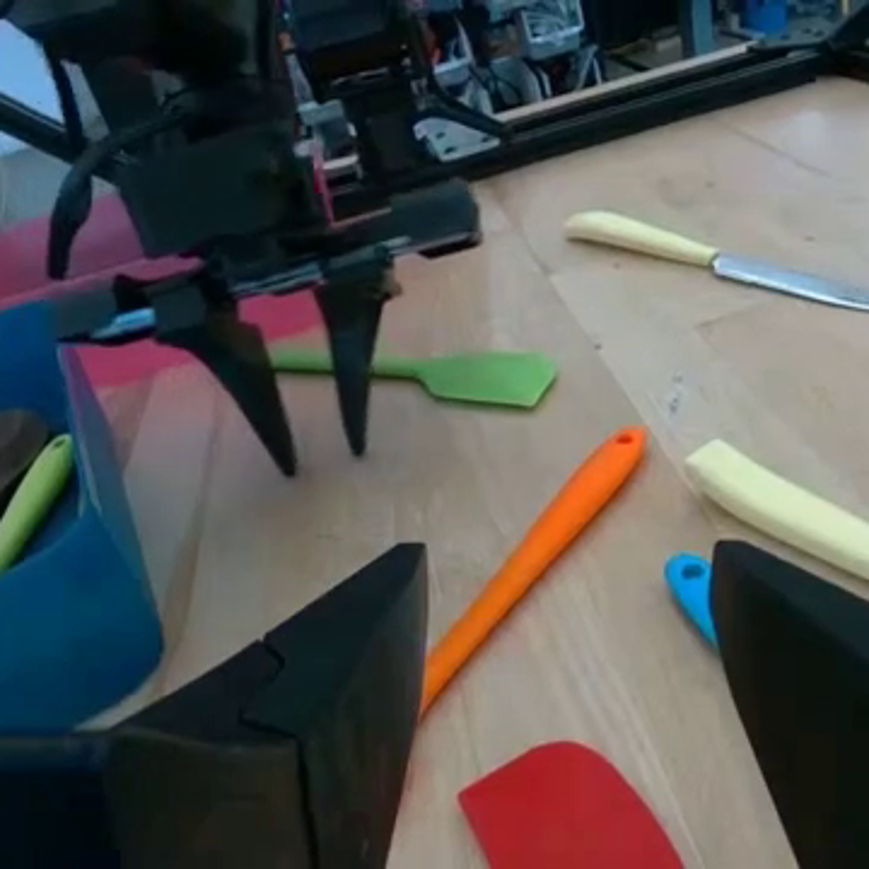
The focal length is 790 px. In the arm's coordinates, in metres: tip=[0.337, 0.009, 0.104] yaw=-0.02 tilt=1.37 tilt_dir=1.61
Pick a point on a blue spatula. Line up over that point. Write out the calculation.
Blue spatula: pixel (686, 592)
Where the gripper would land: below the picture
Offset right in the picture: about 0.022 m
Offset up in the picture: about 0.089 m
Picture right, in the arm's axes = (cos(yaw), sin(yaw)) = (cos(-0.02), sin(-0.02)) = (1.000, -0.020)
Picture up, in the arm's axes = (-sin(yaw), cos(yaw)) = (0.020, 1.000)
Move = offset right * picture right + offset up * picture up = 0.022 * (1.000, -0.020) + 0.089 * (0.020, 1.000) = (0.024, 0.089) m
New position = tip + move = (0.337, 0.009) + (0.024, 0.089) = (0.361, 0.098) m
Distance to move = sqrt(0.024^2 + 0.089^2) = 0.092 m
Lined up before the move (within 0.02 m)? 0.092 >= 0.02, so no
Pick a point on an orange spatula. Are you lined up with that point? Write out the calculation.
Orange spatula: pixel (537, 544)
Where the gripper would land: below the picture
Offset right in the picture: about -0.020 m
Offset up in the picture: about 0.121 m
Picture right, in the arm's axes = (cos(yaw), sin(yaw)) = (cos(-0.02), sin(-0.02)) = (1.000, -0.020)
Picture up, in the arm's axes = (-sin(yaw), cos(yaw)) = (0.020, 1.000)
Move = offset right * picture right + offset up * picture up = -0.020 * (1.000, -0.020) + 0.121 * (0.020, 1.000) = (-0.018, 0.121) m
New position = tip + move = (0.337, 0.009) + (-0.018, 0.121) = (0.319, 0.130) m
Distance to move = sqrt((-0.018)^2 + 0.121^2) = 0.122 m
Lined up (within 0.02 m)? 0.122 >= 0.02, so no
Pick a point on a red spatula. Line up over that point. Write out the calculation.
Red spatula: pixel (558, 809)
Where the gripper would land: below the picture
Offset right in the picture: about -0.022 m
Offset up in the picture: about 0.031 m
Picture right, in the arm's axes = (cos(yaw), sin(yaw)) = (cos(-0.02), sin(-0.02)) = (1.000, -0.020)
Picture up, in the arm's axes = (-sin(yaw), cos(yaw)) = (0.020, 1.000)
Move = offset right * picture right + offset up * picture up = -0.022 * (1.000, -0.020) + 0.031 * (0.020, 1.000) = (-0.021, 0.031) m
New position = tip + move = (0.337, 0.009) + (-0.021, 0.031) = (0.316, 0.040) m
Distance to move = sqrt((-0.021)^2 + 0.031^2) = 0.037 m
Lined up before the move (within 0.02 m)? 0.037 >= 0.02, so no
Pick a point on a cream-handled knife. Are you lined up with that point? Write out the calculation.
Cream-handled knife: pixel (853, 561)
Where the gripper would land: below the picture
Offset right in the picture: about 0.072 m
Offset up in the picture: about 0.091 m
Picture right, in the arm's axes = (cos(yaw), sin(yaw)) = (cos(-0.02), sin(-0.02)) = (1.000, -0.020)
Picture up, in the arm's axes = (-sin(yaw), cos(yaw)) = (0.020, 1.000)
Move = offset right * picture right + offset up * picture up = 0.072 * (1.000, -0.020) + 0.091 * (0.020, 1.000) = (0.074, 0.090) m
New position = tip + move = (0.337, 0.009) + (0.074, 0.090) = (0.411, 0.099) m
Distance to move = sqrt(0.074^2 + 0.090^2) = 0.117 m
Lined up (within 0.02 m)? 0.117 >= 0.02, so no
